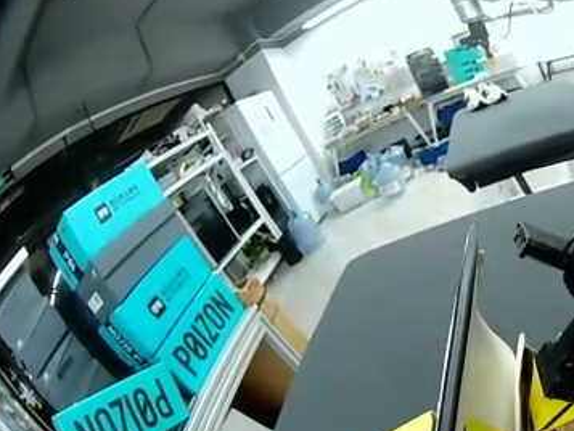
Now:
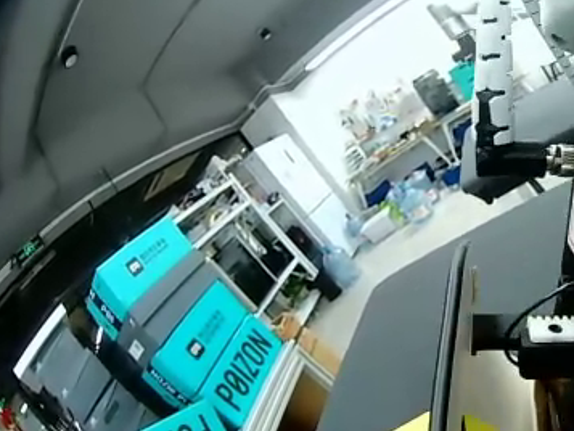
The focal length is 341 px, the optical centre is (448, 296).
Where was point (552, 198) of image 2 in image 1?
[551, 198]
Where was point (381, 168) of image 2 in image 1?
[359, 137]
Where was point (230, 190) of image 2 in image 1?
[206, 141]
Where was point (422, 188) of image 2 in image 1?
[397, 164]
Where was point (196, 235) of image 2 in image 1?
[166, 183]
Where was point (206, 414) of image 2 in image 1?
[163, 378]
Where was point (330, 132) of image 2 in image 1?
[314, 95]
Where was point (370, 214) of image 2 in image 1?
[341, 183]
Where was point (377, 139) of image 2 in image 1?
[360, 108]
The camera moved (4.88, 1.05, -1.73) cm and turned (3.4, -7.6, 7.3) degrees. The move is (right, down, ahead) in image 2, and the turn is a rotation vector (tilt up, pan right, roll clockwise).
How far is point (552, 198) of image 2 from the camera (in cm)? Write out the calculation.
Same point in image 1: (551, 198)
Lens distortion: too large to triangulate
Depth by eye ≈ 64.3 cm
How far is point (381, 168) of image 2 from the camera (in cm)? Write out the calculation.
Same point in image 1: (359, 137)
Lens distortion: too large to triangulate
Depth by eye ≈ 468.5 cm
